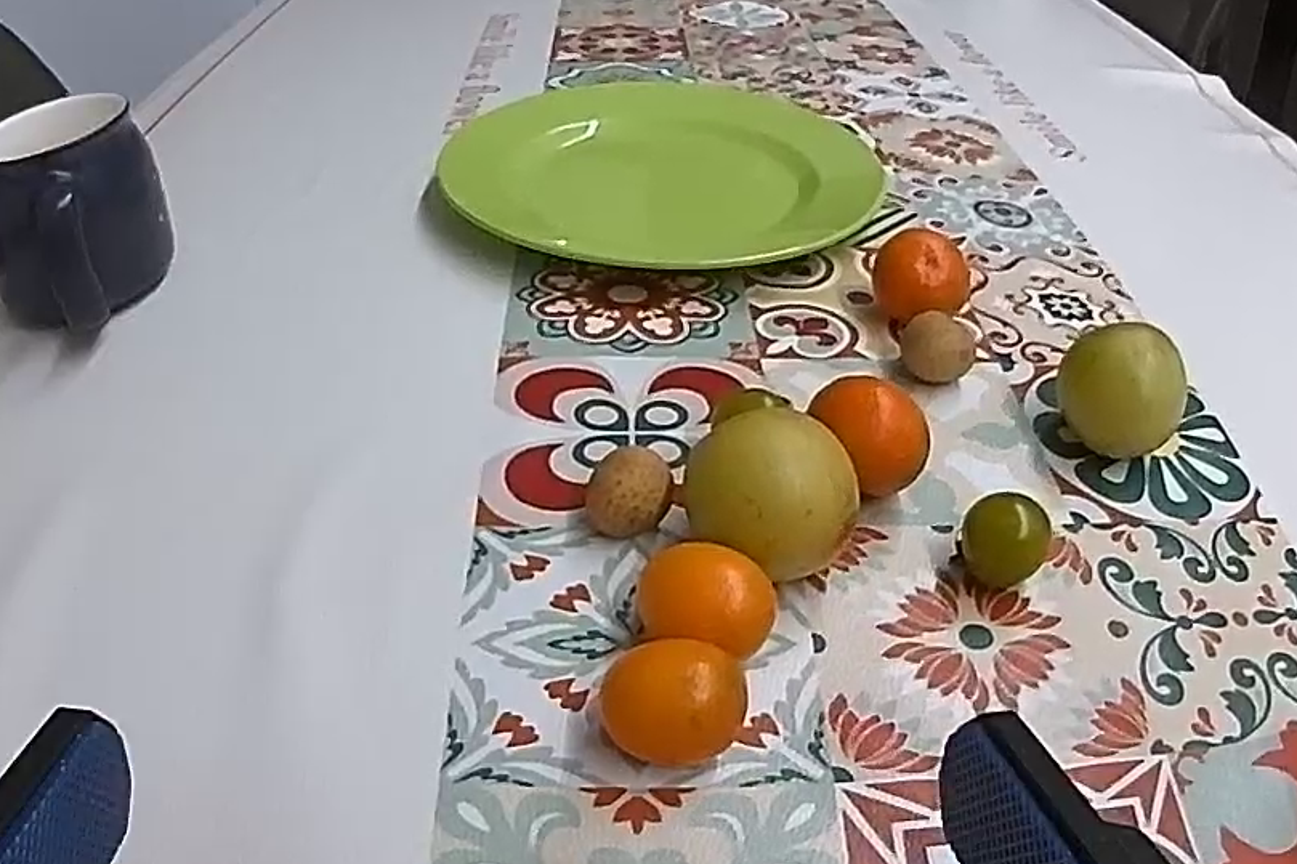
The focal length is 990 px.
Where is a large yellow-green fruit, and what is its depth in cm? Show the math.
Position in the image: (770, 492)
Opposite edges: (694, 444), (850, 529)
Size in the image = √((850 − 694)² + (529 − 444)²) = 178 px
Actual size ≈ 4.9 cm
Distance from the camera = focal length × actual size ÷ size in the image = 990 × 4.9 ÷ 178 = 27.3 cm
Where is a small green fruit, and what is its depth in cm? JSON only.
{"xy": [1004, 536], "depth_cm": 26.3}
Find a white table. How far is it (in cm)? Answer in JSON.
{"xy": [162, 632], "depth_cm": 27.6}
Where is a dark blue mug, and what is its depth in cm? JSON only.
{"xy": [68, 210], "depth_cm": 35.9}
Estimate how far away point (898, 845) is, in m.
0.213
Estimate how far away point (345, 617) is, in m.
0.280
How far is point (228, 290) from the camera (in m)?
0.429
